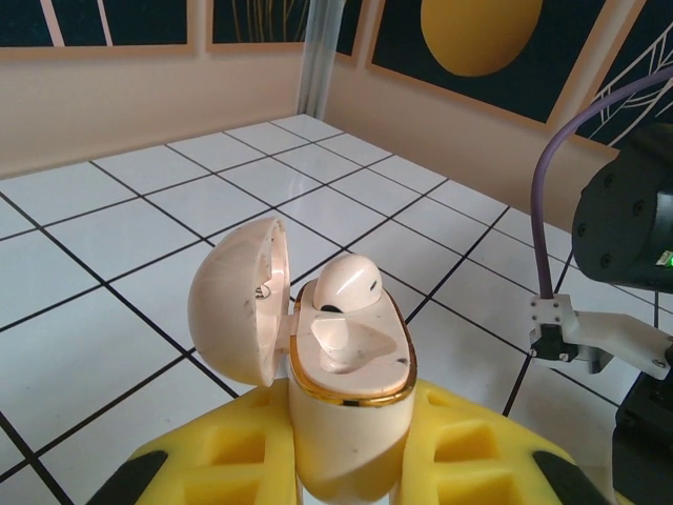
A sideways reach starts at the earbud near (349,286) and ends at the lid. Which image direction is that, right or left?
left
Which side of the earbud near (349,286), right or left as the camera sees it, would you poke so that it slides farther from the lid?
left
